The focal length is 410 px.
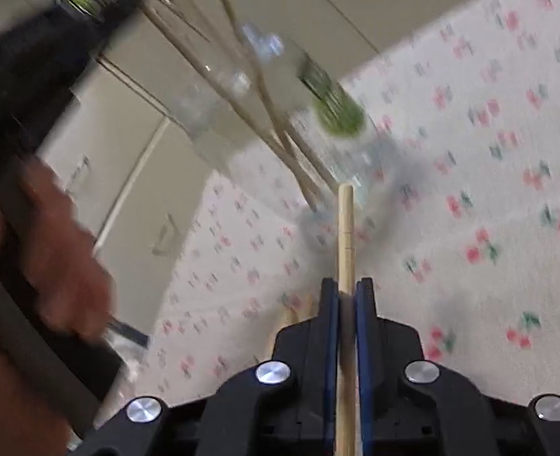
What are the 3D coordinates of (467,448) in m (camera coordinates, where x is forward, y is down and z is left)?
(0.054, 0.036, -0.028)

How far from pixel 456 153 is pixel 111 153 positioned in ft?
4.17

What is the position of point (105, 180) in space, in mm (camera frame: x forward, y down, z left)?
(1239, -140, 562)

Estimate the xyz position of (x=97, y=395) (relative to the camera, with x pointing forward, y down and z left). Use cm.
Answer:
(15.1, 7.0, 7.8)

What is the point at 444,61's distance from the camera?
0.25m

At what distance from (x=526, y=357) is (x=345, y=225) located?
8.0 cm

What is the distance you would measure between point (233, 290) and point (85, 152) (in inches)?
44.08

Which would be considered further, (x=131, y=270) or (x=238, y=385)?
(x=131, y=270)

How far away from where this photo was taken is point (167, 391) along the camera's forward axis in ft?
0.99

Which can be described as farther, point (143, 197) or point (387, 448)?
point (143, 197)

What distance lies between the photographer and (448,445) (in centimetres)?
5.6

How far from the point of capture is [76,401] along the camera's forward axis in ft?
0.47

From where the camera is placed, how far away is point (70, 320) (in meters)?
0.15

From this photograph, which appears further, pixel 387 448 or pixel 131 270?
pixel 131 270

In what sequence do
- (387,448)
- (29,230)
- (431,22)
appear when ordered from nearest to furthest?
(387,448) < (29,230) < (431,22)

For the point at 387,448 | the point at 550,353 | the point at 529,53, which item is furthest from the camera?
the point at 529,53

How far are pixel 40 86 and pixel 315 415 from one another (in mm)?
187

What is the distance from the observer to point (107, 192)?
123.6cm

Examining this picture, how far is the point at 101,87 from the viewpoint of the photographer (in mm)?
1283

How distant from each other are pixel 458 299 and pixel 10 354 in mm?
185

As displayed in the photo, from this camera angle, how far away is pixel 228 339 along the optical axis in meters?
0.27

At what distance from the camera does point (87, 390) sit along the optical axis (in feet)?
0.49

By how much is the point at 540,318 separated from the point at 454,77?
6.62 inches
